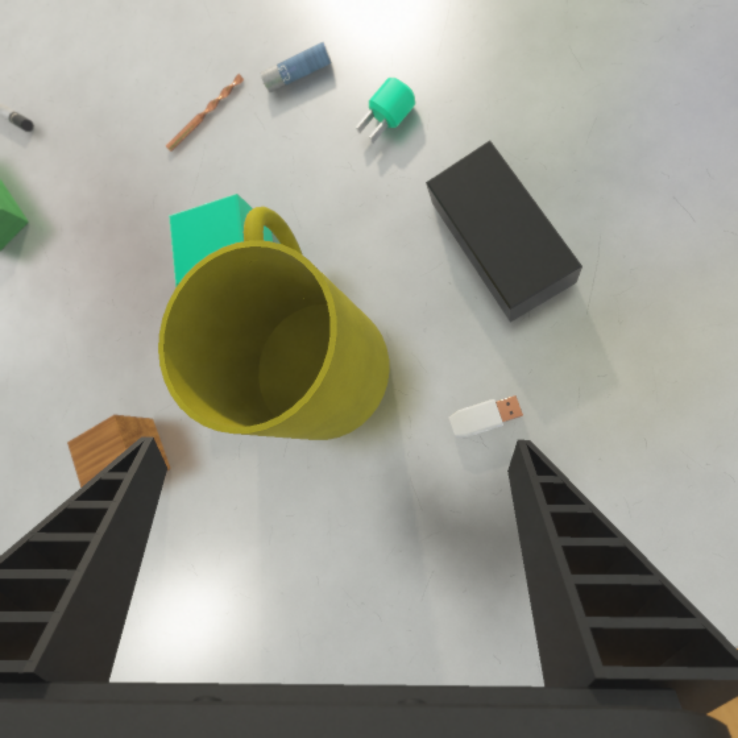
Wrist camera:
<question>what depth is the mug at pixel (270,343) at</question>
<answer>34.1 cm</answer>
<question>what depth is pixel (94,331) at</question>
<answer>38.6 cm</answer>
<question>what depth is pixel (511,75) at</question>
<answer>33.0 cm</answer>
